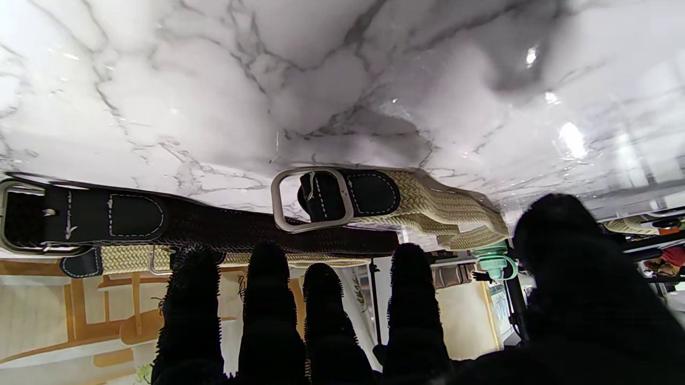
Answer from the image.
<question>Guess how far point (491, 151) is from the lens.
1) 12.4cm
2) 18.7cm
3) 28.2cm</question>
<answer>2)</answer>
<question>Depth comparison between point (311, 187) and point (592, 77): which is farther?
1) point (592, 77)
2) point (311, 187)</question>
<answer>2)</answer>
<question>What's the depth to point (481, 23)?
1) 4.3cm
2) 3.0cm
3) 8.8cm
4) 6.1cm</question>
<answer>3)</answer>
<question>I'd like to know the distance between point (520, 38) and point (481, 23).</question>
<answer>1.8cm.</answer>
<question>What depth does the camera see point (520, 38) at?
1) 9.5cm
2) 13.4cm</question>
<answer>1)</answer>
